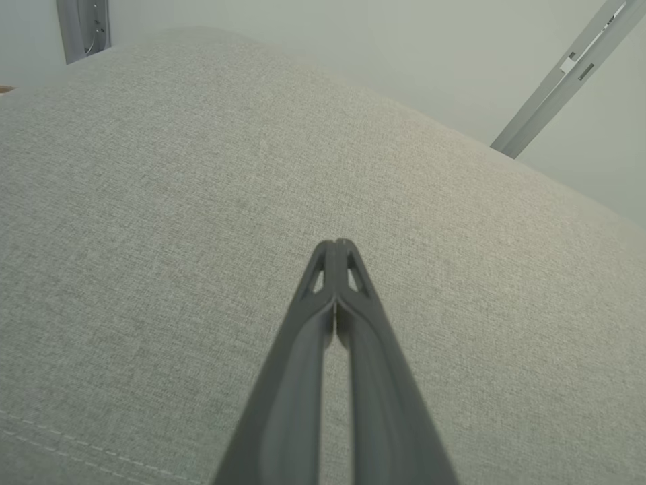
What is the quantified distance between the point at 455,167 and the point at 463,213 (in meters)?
0.08

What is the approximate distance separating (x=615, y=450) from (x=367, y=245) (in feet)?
0.71

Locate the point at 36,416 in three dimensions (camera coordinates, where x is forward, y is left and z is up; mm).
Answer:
(138, 124, -76)

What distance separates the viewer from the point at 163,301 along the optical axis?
17.5cm

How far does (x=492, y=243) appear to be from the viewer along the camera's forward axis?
0.947 feet

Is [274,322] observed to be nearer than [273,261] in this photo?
Yes

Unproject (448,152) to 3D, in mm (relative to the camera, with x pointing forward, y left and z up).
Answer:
(381, -149, 106)

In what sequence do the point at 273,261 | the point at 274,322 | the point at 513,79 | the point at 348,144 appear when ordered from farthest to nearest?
1. the point at 513,79
2. the point at 348,144
3. the point at 273,261
4. the point at 274,322

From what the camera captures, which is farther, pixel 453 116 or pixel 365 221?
pixel 453 116

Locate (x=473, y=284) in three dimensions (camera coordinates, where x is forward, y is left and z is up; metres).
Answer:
(0.251, -0.116, -0.032)

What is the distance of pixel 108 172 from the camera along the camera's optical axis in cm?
20.8

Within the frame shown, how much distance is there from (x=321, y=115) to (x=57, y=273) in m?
0.26

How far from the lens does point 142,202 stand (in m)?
0.20

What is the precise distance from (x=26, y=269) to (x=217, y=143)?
148 mm

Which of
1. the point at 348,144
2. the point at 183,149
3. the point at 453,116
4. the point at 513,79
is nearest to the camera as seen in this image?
the point at 183,149

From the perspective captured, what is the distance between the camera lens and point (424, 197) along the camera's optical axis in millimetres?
299

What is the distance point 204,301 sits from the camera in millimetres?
181

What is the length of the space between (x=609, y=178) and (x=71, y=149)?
1.01 metres

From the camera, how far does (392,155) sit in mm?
328

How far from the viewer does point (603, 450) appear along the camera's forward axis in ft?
0.69

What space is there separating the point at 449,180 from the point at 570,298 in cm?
15.2

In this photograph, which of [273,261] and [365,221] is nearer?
[273,261]

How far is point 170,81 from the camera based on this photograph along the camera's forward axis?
0.967ft
